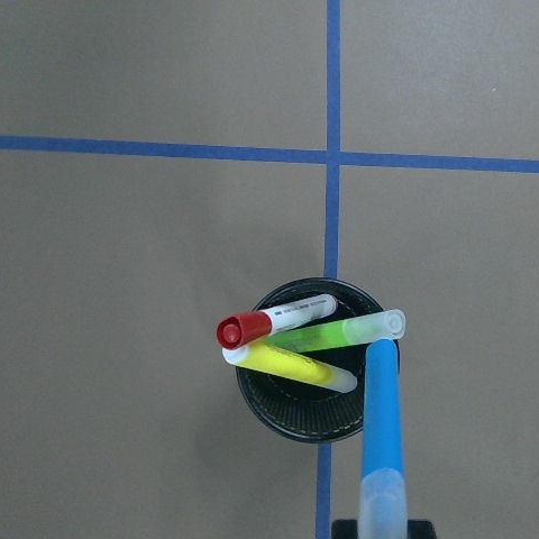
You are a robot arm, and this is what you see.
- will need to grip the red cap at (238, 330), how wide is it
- ~1.4 centimeters
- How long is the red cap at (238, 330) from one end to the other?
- ~2.8 centimeters
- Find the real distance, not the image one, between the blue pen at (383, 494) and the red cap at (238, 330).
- ~12.2 centimeters
